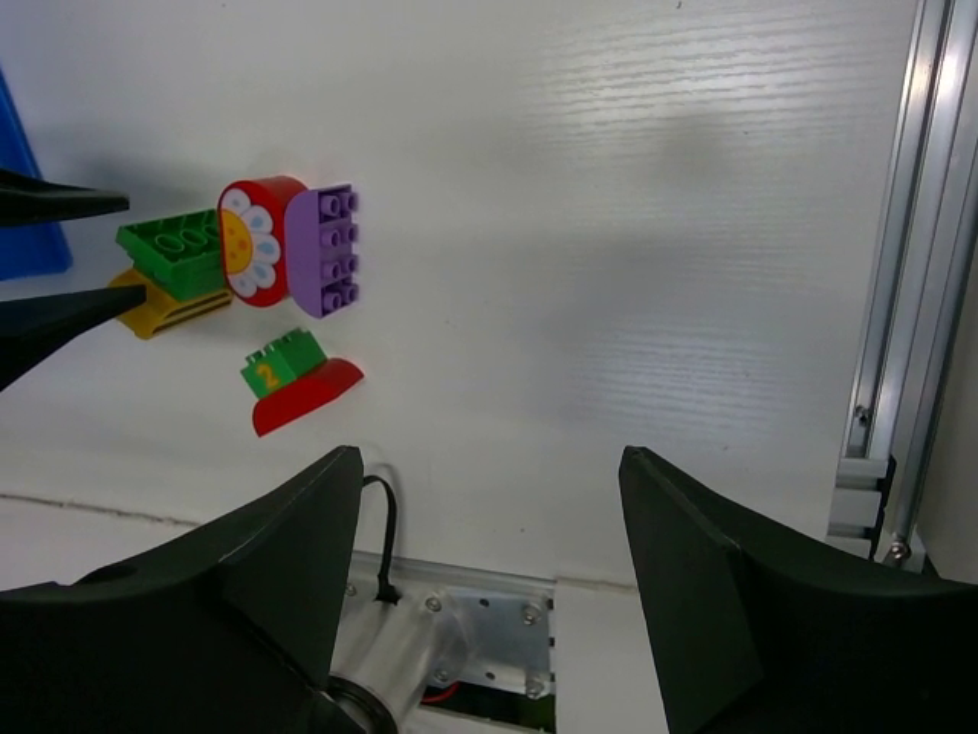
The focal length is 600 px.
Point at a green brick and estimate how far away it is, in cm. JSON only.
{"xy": [294, 352], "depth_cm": 32.8}
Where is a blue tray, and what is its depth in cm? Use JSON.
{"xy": [32, 251], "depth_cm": 35.2}
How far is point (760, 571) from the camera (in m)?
0.074
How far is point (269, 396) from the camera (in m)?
0.330
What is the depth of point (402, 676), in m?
0.343
